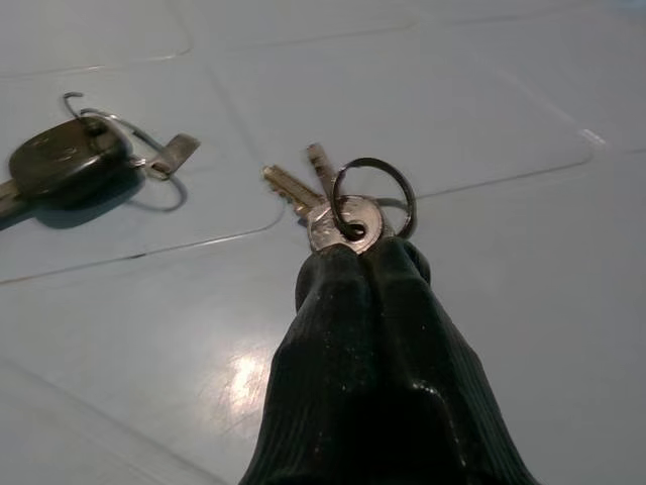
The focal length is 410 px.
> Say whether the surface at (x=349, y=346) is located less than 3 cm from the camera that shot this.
no
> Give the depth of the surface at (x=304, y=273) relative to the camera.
Roughly 9.6 cm.
